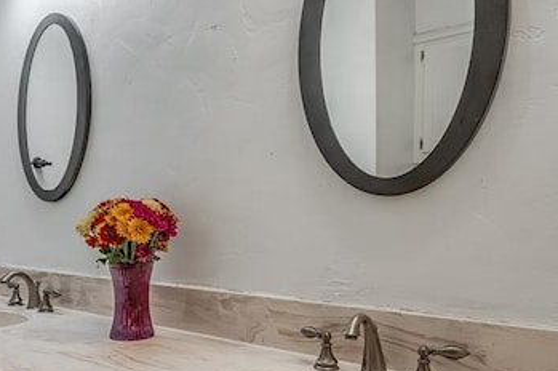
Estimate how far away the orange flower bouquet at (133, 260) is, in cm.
138.9
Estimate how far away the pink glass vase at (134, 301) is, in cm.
139.4
